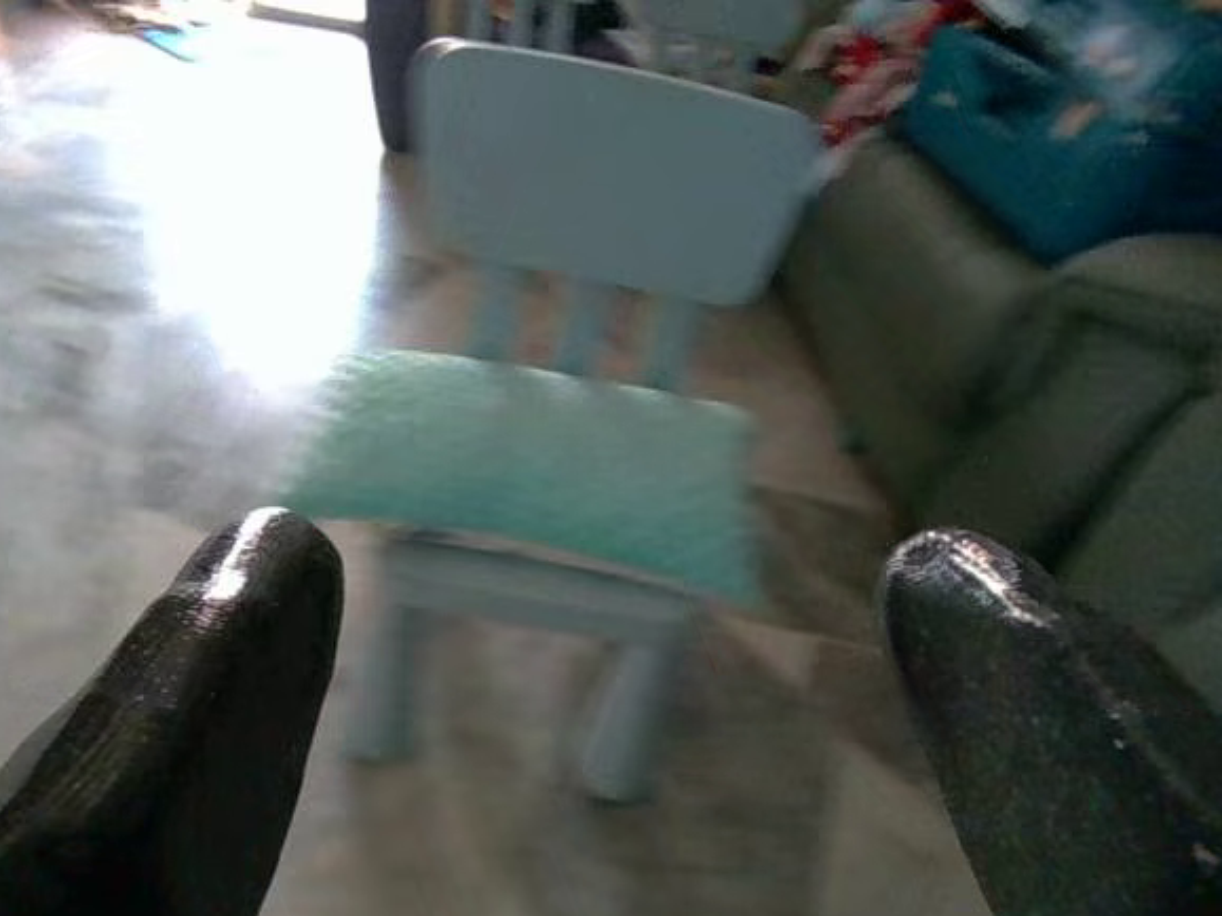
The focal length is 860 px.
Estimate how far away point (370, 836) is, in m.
0.865
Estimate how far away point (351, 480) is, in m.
0.743
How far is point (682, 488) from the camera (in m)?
0.788
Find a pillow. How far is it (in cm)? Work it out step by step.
Pixel: (663, 465)
Edge pixels: (321, 420), (745, 506)
Apparent span = √((745 − 321)² + (506 − 420)²) = 433 px
Actual span ≈ 39.6 cm
Depth = focal length × actual span ÷ apparent span = 860 × 39.6 ÷ 433 = 78.7 cm
